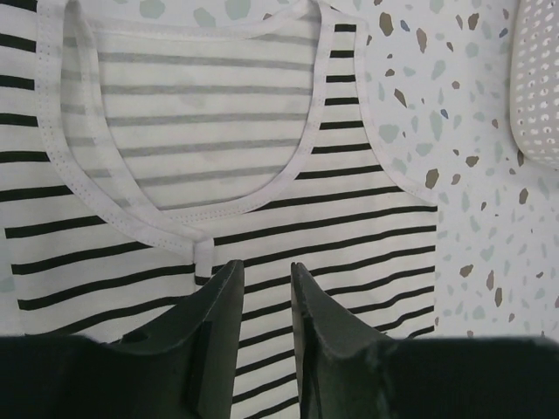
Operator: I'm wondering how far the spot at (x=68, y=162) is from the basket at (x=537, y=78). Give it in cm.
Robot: Close to 38.3 cm.
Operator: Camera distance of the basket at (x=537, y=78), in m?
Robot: It's roughly 0.307 m from the lens.
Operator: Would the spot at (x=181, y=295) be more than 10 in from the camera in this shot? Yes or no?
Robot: no
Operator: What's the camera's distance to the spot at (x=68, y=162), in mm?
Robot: Roughly 188 mm from the viewpoint.
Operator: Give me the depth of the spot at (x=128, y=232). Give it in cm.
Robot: 20.2 cm.
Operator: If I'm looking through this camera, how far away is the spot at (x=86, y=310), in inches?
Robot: 7.6 in from the camera.
